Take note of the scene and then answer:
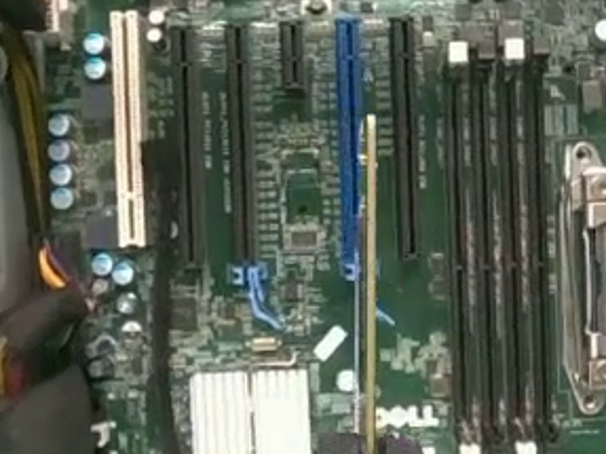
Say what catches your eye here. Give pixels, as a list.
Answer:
- ram (370,303)

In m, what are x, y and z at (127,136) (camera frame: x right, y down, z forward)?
(-0.064, -0.033, 0.305)

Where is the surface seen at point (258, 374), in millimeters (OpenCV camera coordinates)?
(-17, 55, 315)

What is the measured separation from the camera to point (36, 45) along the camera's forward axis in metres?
0.308

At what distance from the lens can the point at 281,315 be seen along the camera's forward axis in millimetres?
320

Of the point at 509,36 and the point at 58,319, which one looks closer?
the point at 58,319

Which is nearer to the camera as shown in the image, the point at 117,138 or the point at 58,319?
the point at 58,319

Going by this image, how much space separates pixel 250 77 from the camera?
314 millimetres

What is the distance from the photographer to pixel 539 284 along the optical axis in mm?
314

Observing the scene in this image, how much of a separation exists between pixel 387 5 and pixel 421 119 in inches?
1.78

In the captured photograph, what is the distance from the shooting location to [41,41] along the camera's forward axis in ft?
1.029

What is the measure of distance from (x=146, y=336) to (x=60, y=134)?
83mm

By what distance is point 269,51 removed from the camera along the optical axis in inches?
12.40

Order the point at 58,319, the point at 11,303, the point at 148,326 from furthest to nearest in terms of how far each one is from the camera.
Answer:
the point at 148,326, the point at 11,303, the point at 58,319

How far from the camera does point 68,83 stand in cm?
31.8

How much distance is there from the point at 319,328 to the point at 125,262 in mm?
77

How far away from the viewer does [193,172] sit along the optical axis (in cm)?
31.2

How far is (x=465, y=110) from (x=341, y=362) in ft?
0.350
